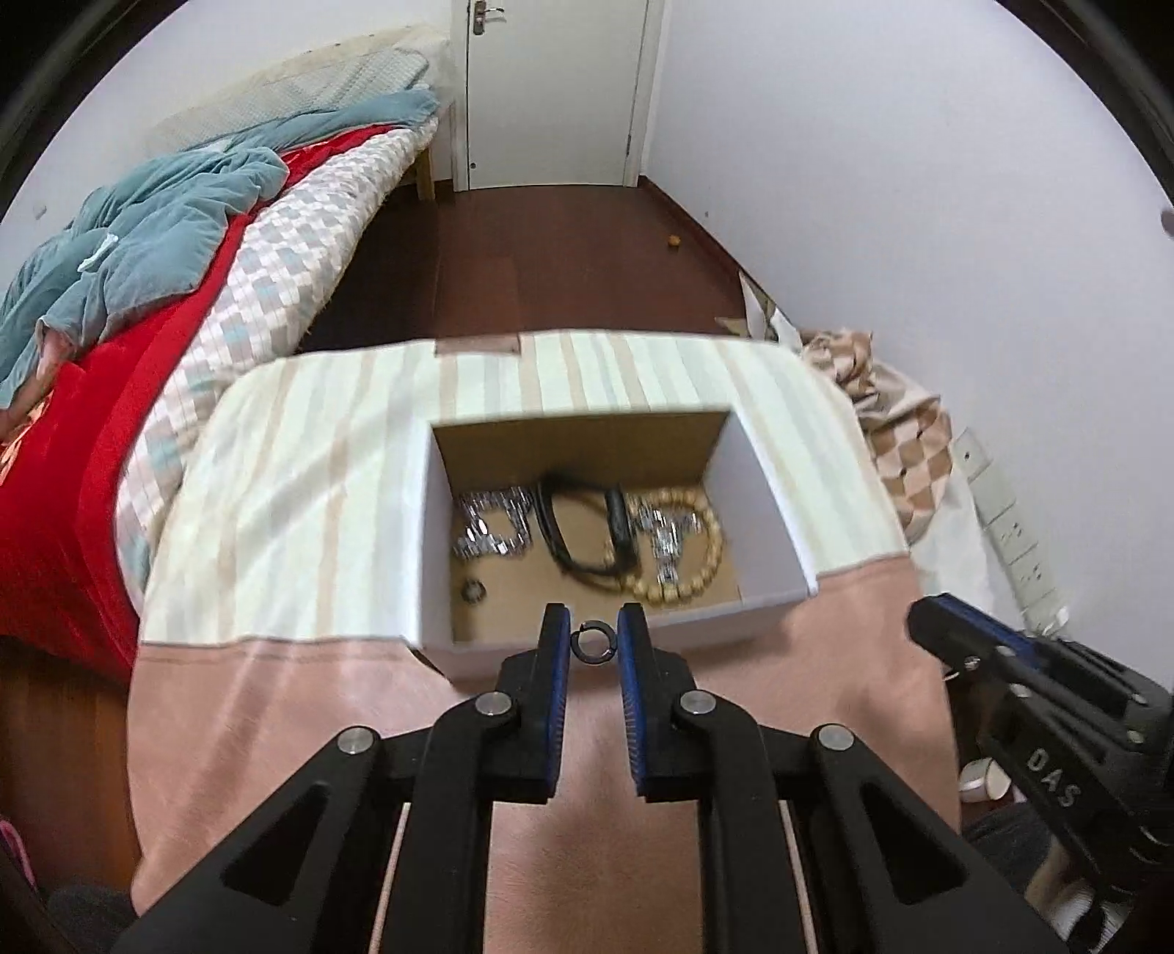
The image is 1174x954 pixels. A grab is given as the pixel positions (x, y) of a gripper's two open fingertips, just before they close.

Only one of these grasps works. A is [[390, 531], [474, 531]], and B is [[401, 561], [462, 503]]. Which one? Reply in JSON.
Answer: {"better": "A", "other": "off_balance"}

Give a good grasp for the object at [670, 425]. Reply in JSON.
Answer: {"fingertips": [[649, 611], [660, 667]]}

